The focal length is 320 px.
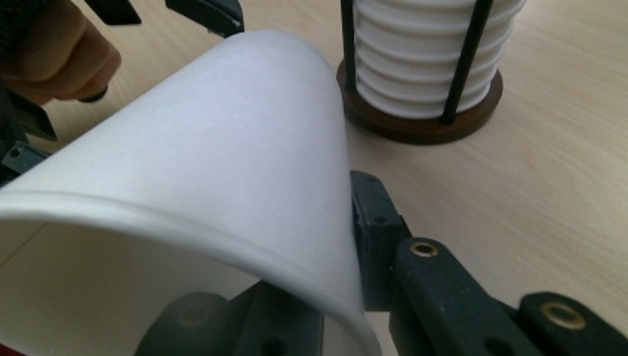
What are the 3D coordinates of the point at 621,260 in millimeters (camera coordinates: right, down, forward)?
(140, 38, 145)

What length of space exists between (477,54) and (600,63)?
13.8 cm

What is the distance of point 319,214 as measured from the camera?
0.069 m

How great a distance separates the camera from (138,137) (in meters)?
0.060

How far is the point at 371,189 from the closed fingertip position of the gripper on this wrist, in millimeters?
18

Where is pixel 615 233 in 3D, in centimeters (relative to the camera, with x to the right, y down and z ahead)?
(14.4, 2.7, 15.2)

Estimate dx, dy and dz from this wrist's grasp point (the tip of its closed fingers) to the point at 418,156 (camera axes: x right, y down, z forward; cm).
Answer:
(5.3, -1.9, 7.8)

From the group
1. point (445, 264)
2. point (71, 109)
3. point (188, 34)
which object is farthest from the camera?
point (188, 34)

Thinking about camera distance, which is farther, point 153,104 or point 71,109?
point 71,109

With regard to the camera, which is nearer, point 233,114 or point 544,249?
point 233,114

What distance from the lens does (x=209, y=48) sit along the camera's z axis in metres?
0.278

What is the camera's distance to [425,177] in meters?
0.181

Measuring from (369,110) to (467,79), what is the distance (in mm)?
57

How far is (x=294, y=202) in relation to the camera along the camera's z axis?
65 millimetres

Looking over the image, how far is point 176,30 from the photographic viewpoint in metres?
0.303

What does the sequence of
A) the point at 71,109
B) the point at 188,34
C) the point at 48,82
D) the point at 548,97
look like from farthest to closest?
the point at 188,34 > the point at 71,109 > the point at 548,97 > the point at 48,82

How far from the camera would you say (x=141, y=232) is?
1.82 inches

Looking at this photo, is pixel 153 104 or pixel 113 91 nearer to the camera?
pixel 153 104

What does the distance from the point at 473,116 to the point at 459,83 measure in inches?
1.40

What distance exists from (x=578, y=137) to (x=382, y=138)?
0.113m

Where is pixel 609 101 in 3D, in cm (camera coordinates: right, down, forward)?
(18.7, -4.8, 20.2)

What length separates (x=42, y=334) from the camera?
83mm

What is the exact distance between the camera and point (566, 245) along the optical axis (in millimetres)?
151

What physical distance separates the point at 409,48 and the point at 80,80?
18.1 centimetres

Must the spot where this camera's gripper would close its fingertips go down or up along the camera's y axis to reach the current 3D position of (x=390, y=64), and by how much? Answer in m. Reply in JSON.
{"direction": "up", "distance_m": 0.066}

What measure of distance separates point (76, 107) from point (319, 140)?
249 mm

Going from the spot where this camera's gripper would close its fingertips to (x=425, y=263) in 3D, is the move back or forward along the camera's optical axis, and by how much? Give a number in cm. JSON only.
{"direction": "back", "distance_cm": 4.5}
